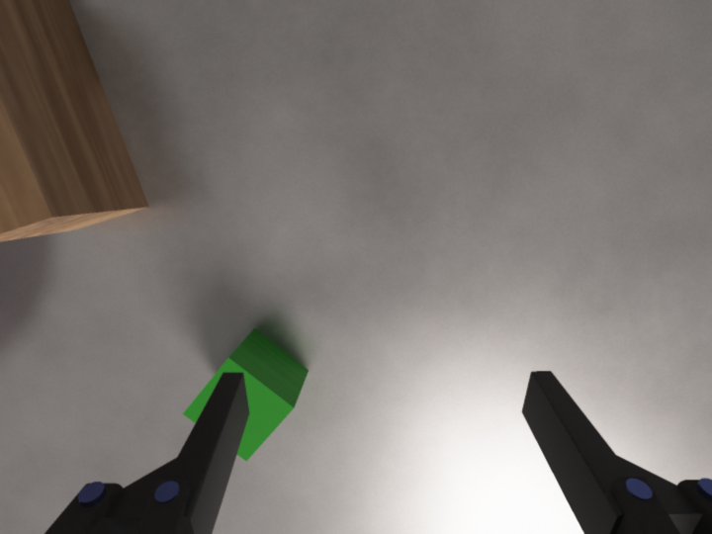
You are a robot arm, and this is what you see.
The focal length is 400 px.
**Question:** Let me check the distance from the cube located at 264,388 to the point at 606,246.
(A) 6 cm (B) 14 cm
**Answer:** B

**Question:** Work out how far the cube located at 264,388 is from the camera's viewpoint.
(A) 8 cm (B) 14 cm (C) 26 cm (D) 48 cm
**Answer:** B

**Question:** Tell me how far into the scene the block located at 56,128 sits, measured from the camera.
(A) 6 cm (B) 13 cm (C) 3 cm (D) 26 cm
**Answer:** B

**Question:** So how far away from us is the point at 392,324 in this picture?
(A) 17 cm (B) 88 cm (C) 51 cm (D) 29 cm
**Answer:** A

**Question:** The block located at 56,128 and the point at 83,109: distance in centimeters?
**Answer:** 2 cm

**Question:** Give me the range from the camera to the point at 621,240.
(A) 15 cm (B) 8 cm
**Answer:** A

**Question:** distance the point at 261,159 and the point at 392,324
(A) 17 cm (B) 8 cm
**Answer:** B

**Question:** Camera-to-point at 64,339 range?
(A) 28 cm (B) 11 cm (C) 18 cm
**Answer:** C

